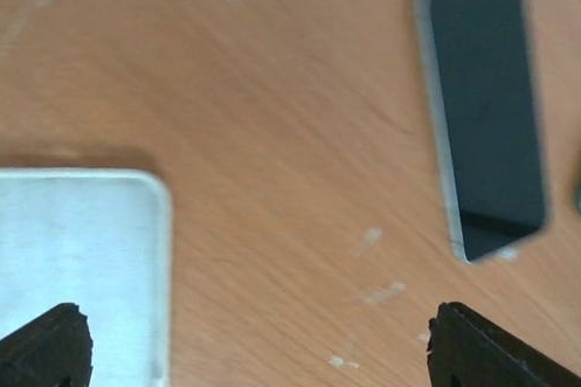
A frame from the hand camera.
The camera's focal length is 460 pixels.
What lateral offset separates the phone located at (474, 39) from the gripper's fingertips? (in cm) Right: 11.2 centimeters.
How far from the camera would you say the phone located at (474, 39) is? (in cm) 23.7 centimeters.
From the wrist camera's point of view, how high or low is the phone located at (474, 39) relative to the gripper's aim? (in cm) Up: 3.1 centimeters.
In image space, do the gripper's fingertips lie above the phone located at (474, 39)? No.
